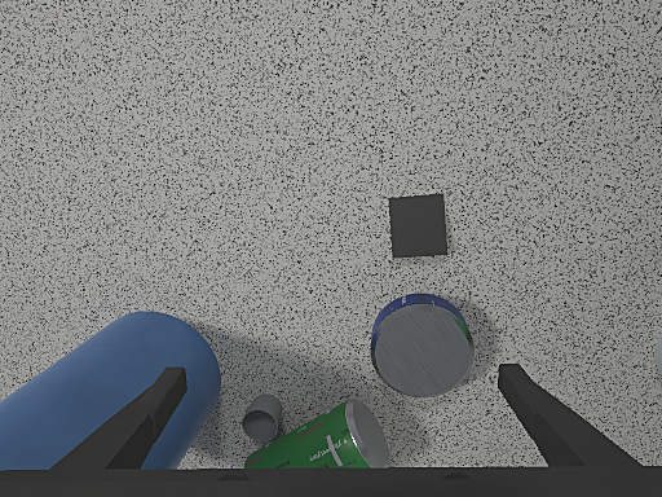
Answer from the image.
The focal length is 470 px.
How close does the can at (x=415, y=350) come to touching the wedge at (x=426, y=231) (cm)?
~3.4 cm
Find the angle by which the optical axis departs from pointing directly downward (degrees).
~16°
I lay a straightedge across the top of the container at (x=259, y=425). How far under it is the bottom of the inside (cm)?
~2.4 cm
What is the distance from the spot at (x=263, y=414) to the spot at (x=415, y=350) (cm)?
~17.0 cm
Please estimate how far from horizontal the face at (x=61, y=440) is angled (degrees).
~90°
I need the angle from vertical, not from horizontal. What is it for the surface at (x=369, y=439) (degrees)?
~1°
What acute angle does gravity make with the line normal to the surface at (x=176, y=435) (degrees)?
~90°
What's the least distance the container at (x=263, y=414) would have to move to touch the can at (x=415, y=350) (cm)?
~10.5 cm
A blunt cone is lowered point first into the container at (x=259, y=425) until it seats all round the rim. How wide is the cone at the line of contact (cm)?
~3.2 cm
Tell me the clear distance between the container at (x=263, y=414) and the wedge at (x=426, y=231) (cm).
~17.8 cm
